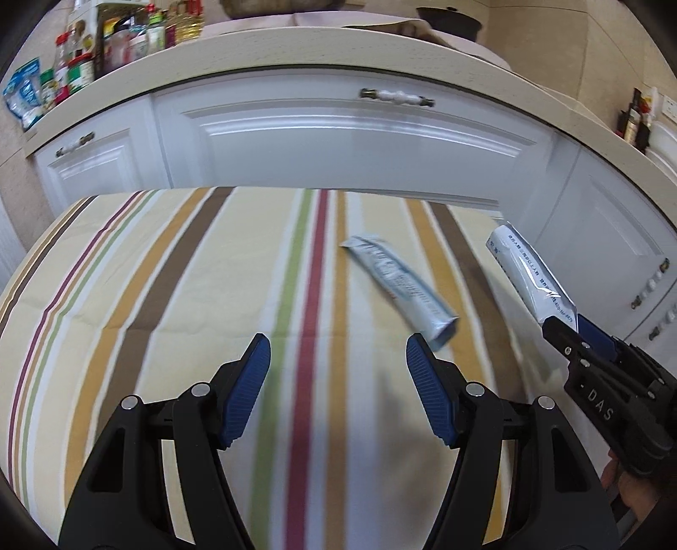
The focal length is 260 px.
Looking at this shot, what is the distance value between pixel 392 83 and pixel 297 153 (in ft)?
0.62

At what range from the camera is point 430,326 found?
0.15 m

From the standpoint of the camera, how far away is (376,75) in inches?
11.76

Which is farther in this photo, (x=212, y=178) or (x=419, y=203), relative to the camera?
(x=212, y=178)

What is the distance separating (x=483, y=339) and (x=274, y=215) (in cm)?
23.8

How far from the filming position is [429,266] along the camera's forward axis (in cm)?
23.3

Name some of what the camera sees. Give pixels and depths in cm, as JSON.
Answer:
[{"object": "striped bench", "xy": [178, 271], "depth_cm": 20.8}]

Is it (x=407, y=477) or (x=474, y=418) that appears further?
(x=407, y=477)

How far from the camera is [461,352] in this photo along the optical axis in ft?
0.56

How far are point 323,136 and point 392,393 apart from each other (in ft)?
1.22

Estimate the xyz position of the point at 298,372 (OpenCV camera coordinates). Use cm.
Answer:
(-2.6, 6.3, 15.6)

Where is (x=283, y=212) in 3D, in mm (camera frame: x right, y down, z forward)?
(-62, -68, 280)

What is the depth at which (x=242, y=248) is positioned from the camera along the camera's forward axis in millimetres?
234

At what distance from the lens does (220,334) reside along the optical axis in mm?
170

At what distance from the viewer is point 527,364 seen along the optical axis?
16.2 centimetres

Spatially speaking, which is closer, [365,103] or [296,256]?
[296,256]

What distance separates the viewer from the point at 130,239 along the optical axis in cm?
23.4

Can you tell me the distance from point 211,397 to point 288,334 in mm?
105
